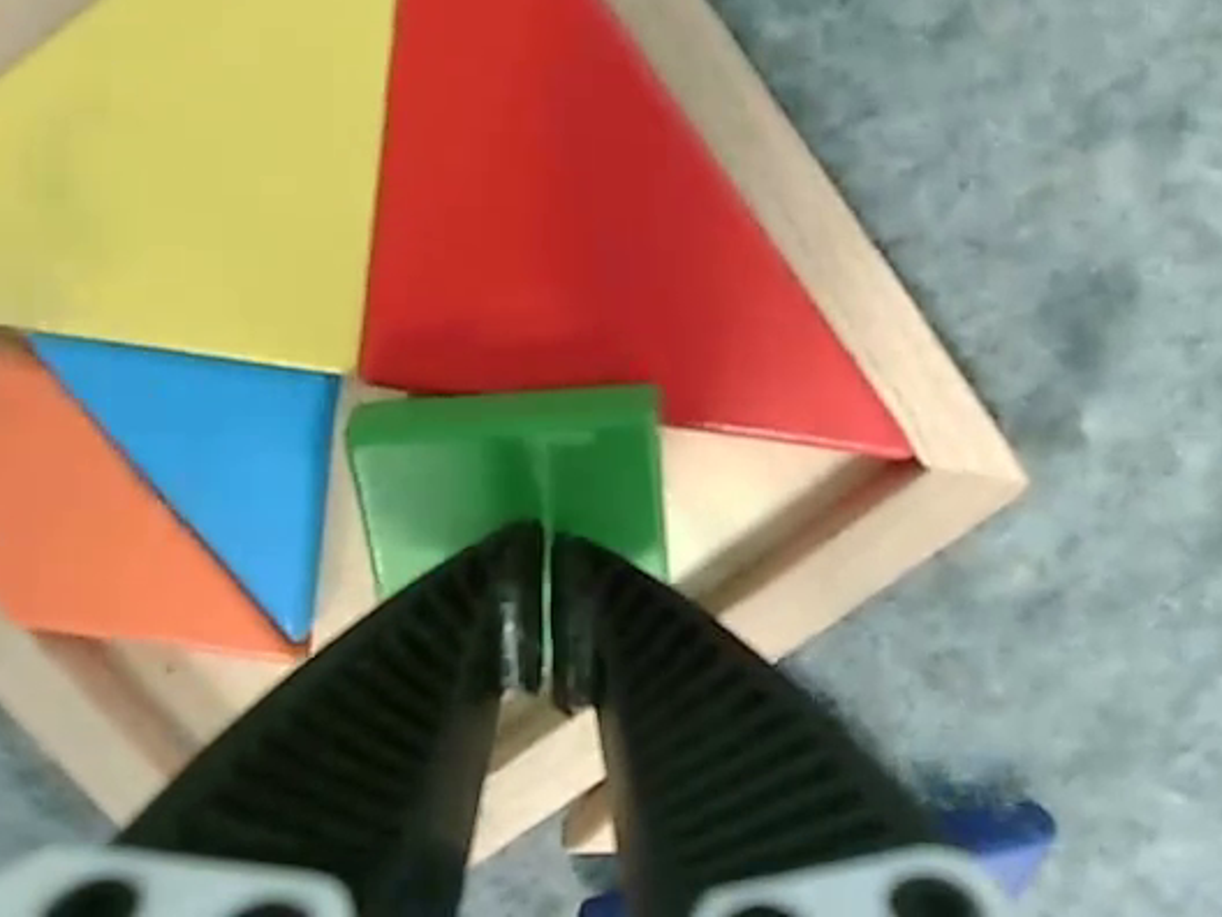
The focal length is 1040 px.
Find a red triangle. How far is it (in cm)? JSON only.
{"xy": [563, 244], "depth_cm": 12.1}
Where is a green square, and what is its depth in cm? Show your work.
Location: (445, 466)
Opposite edges: (358, 498), (661, 480)
Apparent size = √((661 - 358)² + (498 - 480)²) = 304 px
Physical size ≈ 3.5 cm
Depth = focal length × physical size / apparent size = 1040 × 3.5 / 304 = 12.0 cm
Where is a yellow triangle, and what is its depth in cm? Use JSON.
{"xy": [163, 181], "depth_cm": 11.7}
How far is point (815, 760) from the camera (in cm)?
8.8
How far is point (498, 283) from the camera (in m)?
0.121
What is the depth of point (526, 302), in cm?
12.1
